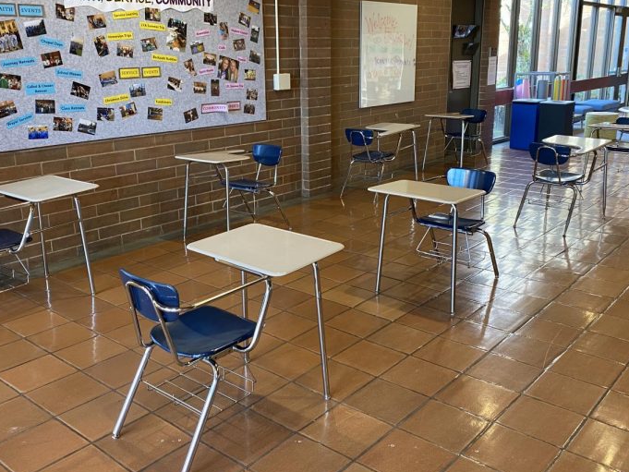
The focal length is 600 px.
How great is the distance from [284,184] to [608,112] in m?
6.81

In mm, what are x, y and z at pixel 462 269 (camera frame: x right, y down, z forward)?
(1051, 236, 4307)

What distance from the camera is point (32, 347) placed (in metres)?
3.18

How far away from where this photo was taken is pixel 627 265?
4.35 metres

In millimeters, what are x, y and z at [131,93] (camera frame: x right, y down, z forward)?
(-1413, -1099, 4591)

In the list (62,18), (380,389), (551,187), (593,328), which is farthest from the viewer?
(551,187)

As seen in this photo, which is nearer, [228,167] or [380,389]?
[380,389]

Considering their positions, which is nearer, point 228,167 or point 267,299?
point 267,299

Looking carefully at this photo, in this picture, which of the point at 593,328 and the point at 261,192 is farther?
the point at 261,192

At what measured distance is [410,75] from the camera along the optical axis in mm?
7494

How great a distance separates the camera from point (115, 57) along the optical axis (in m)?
4.45

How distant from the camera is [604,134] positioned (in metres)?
9.25

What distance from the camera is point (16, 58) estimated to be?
3894 millimetres

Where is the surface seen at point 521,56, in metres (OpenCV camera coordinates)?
(3.46, -3.00, 10.04)

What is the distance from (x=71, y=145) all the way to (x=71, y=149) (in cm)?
3

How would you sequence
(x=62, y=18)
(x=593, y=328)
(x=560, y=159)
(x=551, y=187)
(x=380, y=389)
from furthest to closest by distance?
(x=551, y=187), (x=560, y=159), (x=62, y=18), (x=593, y=328), (x=380, y=389)

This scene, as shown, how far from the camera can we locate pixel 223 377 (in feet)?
9.40

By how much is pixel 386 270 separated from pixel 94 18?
2769 millimetres

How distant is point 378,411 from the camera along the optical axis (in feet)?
8.56

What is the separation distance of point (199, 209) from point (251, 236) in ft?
8.88

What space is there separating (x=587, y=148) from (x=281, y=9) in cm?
306

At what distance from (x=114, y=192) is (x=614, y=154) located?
7200 mm

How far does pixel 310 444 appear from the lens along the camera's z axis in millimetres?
2388
